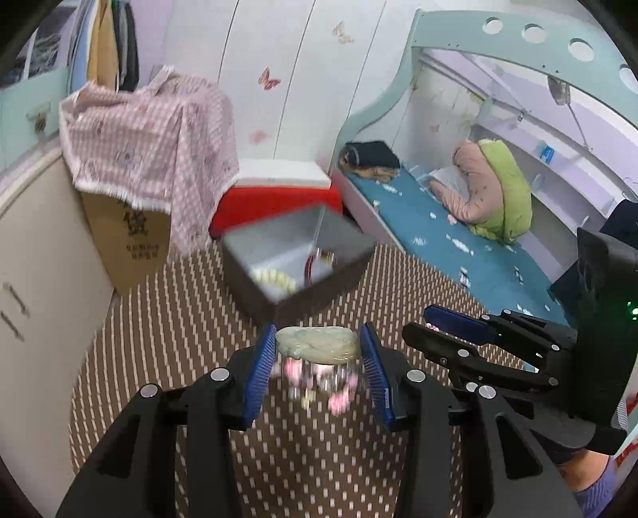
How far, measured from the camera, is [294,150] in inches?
56.05

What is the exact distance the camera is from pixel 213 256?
11.61 inches

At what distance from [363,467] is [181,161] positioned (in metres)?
0.727

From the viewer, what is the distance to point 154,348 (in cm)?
18.9

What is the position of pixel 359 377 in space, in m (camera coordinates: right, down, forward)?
(0.038, 0.107, 0.221)

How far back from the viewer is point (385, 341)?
25.9cm

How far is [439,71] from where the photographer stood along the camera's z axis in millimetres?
1155

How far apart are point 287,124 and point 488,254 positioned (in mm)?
1364

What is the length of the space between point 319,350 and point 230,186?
116.1 centimetres

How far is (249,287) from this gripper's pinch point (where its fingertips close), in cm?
10.4

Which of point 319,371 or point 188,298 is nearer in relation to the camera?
point 319,371

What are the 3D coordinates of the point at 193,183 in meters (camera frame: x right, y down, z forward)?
(-0.366, -0.242, 0.613)

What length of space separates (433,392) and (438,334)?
0.283 feet

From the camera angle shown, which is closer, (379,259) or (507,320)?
(507,320)

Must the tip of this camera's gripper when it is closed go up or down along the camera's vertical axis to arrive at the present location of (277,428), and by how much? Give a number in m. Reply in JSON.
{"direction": "down", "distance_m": 0.100}

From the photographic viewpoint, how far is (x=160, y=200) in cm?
58.2

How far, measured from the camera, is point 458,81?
1.210 m

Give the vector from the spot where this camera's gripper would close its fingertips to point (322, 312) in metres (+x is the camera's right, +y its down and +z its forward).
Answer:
(0.003, 0.015, 0.141)

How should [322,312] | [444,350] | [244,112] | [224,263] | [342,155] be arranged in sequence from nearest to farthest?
[444,350]
[224,263]
[322,312]
[244,112]
[342,155]

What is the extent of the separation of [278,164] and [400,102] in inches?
36.56

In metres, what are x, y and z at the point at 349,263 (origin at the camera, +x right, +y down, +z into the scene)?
(0.028, -0.004, 0.241)

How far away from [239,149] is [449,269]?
1.295 metres

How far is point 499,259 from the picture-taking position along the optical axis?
1.110 meters

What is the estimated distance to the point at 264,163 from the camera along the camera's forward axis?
133.5cm

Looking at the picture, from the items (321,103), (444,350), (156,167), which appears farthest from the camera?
(321,103)

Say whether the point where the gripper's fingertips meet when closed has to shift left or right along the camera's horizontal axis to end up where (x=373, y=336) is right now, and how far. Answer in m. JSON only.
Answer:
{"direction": "right", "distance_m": 0.024}

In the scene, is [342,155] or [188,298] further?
[342,155]
